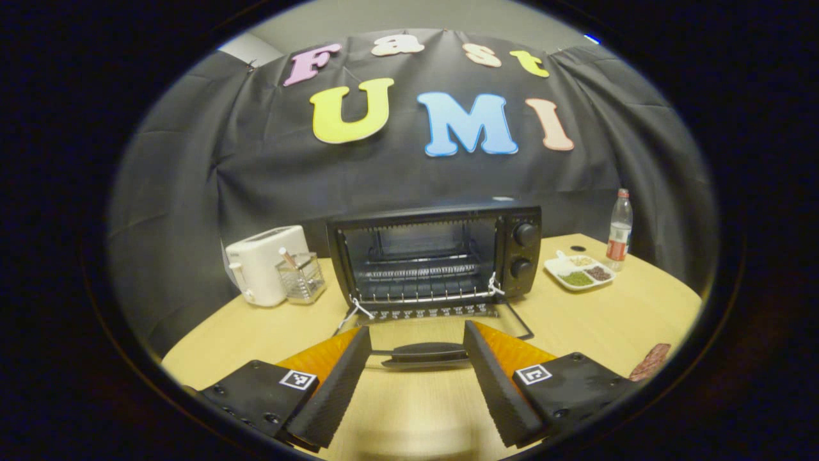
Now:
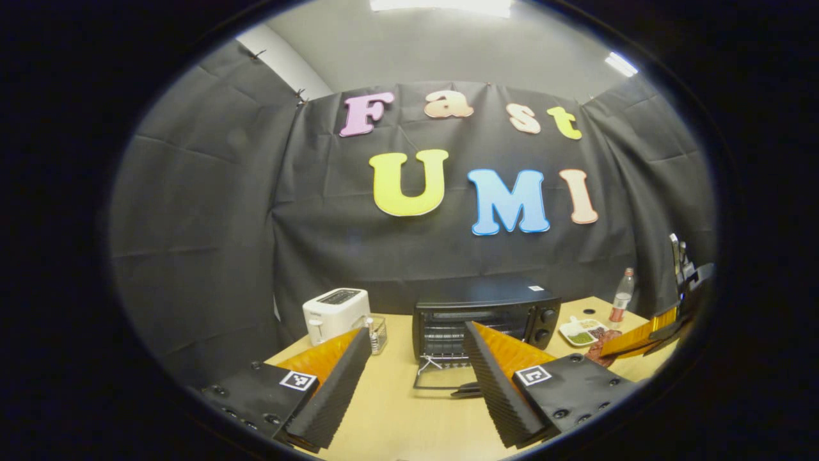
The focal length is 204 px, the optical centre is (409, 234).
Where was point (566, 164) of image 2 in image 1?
[533, 95]
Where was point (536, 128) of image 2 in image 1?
[496, 63]
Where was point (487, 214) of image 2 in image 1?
[442, 134]
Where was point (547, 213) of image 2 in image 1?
[513, 135]
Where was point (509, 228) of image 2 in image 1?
[469, 148]
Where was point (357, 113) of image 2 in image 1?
[303, 64]
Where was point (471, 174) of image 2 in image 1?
[420, 97]
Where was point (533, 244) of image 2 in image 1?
[501, 167]
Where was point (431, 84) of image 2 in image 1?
[383, 33]
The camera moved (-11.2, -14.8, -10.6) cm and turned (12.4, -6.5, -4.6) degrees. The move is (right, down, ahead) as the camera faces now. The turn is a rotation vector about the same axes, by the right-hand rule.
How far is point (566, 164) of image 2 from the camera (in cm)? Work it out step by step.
In image 1: (533, 95)
Lens distortion: too large to triangulate
Estimated depth ≈ 77.5 cm
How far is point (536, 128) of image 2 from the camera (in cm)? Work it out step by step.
In image 1: (496, 63)
Lens distortion: too large to triangulate
Estimated depth ≈ 82.4 cm
